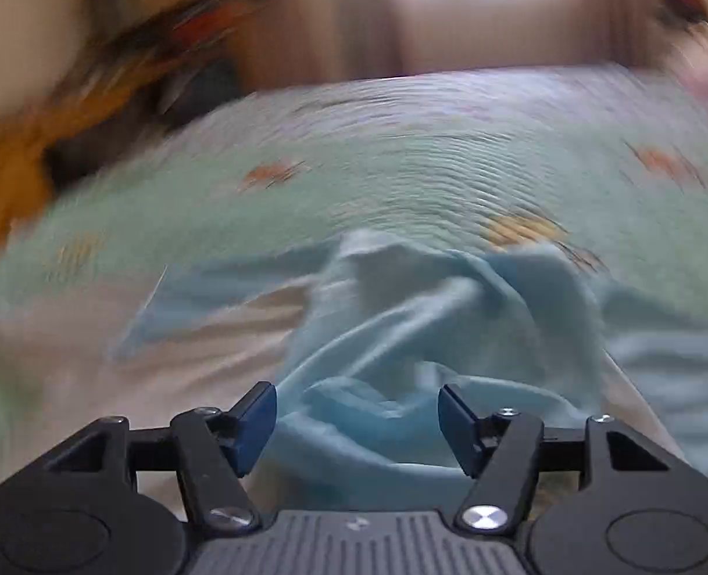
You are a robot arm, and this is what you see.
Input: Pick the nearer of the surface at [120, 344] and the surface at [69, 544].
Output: the surface at [69, 544]
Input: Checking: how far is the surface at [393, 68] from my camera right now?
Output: 196.4 cm
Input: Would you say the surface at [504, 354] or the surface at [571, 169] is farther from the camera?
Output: the surface at [571, 169]
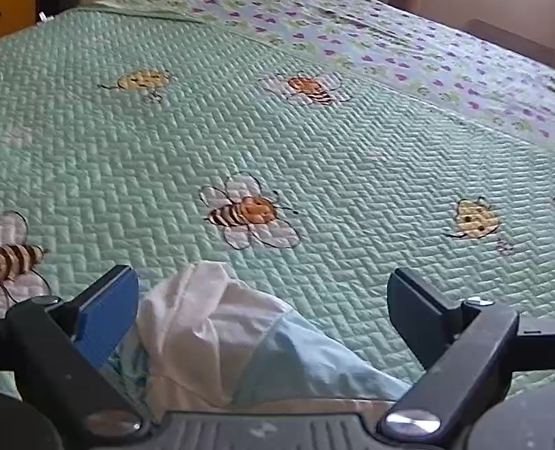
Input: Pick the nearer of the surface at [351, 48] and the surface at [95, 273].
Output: the surface at [95, 273]
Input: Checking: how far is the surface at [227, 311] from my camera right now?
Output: 44.5 cm
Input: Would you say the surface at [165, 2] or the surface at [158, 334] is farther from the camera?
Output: the surface at [165, 2]
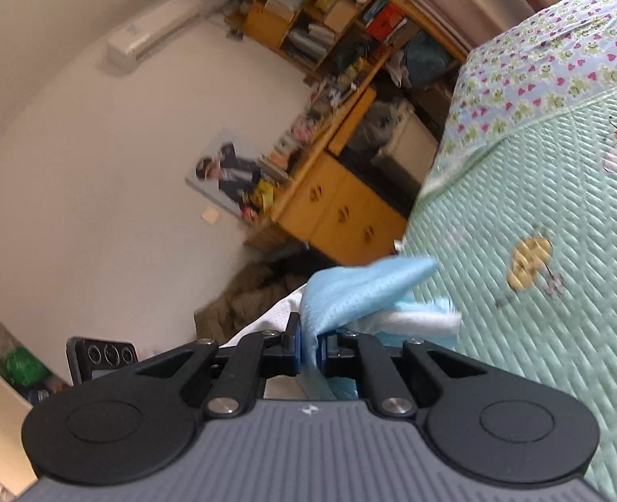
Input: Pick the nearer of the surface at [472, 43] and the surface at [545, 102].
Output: the surface at [545, 102]
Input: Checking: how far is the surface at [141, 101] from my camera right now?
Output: 148.7 cm
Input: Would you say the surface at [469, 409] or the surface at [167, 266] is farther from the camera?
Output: the surface at [167, 266]
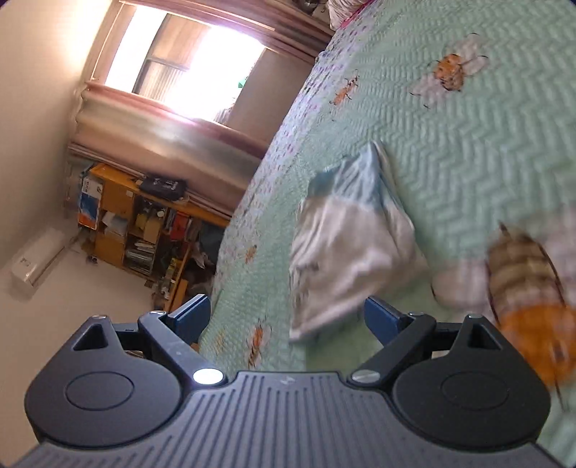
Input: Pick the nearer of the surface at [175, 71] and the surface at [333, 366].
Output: the surface at [333, 366]
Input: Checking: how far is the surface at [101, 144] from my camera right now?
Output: 207.5 cm
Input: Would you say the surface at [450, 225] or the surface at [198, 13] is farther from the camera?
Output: the surface at [198, 13]
